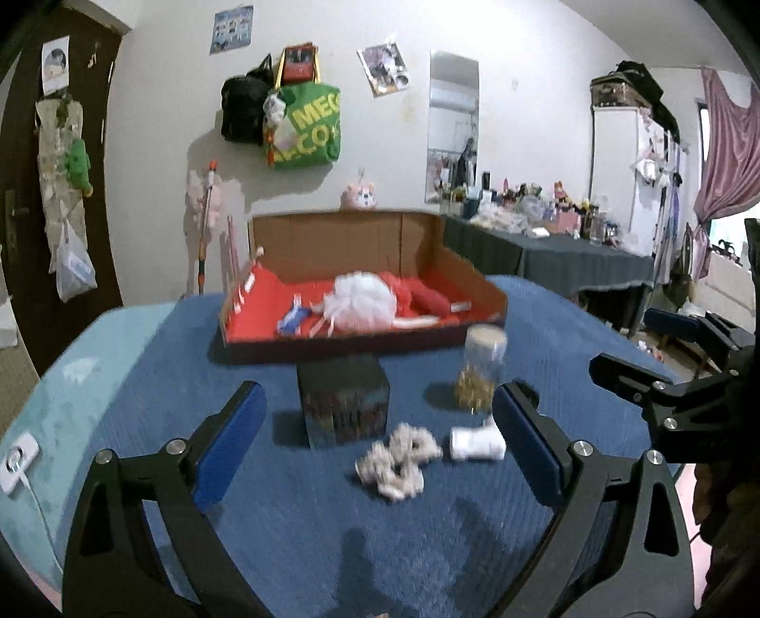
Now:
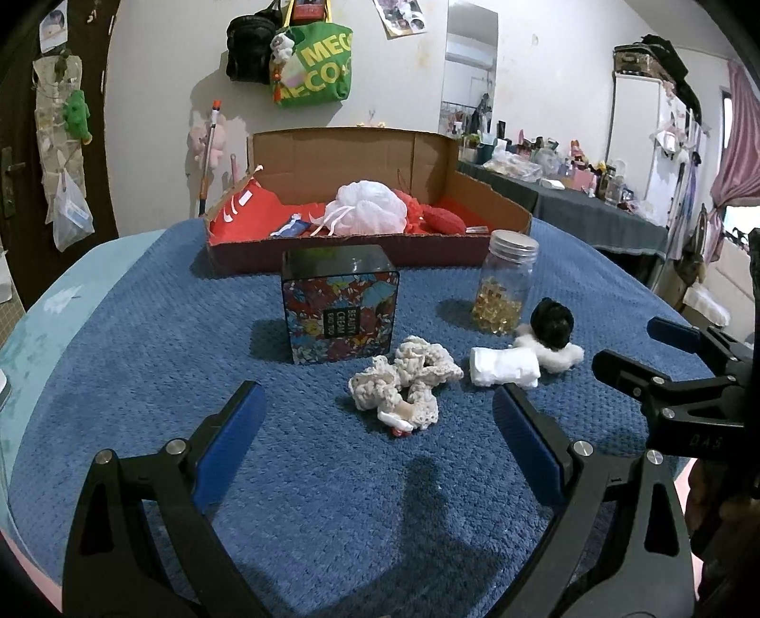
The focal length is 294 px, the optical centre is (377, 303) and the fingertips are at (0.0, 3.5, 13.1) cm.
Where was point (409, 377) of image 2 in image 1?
[400, 458]
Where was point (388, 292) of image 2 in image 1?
[382, 397]
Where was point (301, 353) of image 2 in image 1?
[316, 441]
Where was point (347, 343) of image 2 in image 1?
[352, 433]
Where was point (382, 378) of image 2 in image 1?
[380, 462]
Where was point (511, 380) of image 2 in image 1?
[481, 455]
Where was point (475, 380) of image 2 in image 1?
[453, 457]
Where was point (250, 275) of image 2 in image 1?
[264, 365]
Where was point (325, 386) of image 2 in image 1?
[337, 466]
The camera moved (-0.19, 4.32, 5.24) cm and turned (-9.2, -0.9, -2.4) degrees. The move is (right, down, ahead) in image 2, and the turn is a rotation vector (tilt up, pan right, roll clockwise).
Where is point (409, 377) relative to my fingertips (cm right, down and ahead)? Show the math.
Same point in image 1: (400, 458)
Lens distortion: too large to triangulate
Estimated depth: about 17.0 cm
Right of the camera = (x - centre x) * depth / focal length = (409 - 377) * 17.0 / 294 = 1.9 cm
Down from the camera = (y - centre y) * depth / focal length = (377 - 303) * 17.0 / 294 = 4.3 cm
Offset = (right, down, depth) - fingertips = (1.9, 4.3, 17.0) - (0.0, 3.5, 13.1) = (1.9, 0.8, 3.9) cm
Between the fingers? no
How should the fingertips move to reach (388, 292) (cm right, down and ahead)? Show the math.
Same point in image 1: (382, 397)
Lens distortion: too large to triangulate
Estimated depth: about 17.6 cm
Right of the camera = (x - centre x) * depth / focal length = (388 - 377) * 17.6 / 294 = 0.7 cm
Down from the camera = (y - centre y) * depth / focal length = (292 - 303) * 17.6 / 294 = -0.7 cm
Offset = (right, down, depth) - fingertips = (0.7, -0.7, 17.6) - (0.0, 3.5, 13.1) = (0.7, -4.2, 4.5) cm
Between the fingers? no
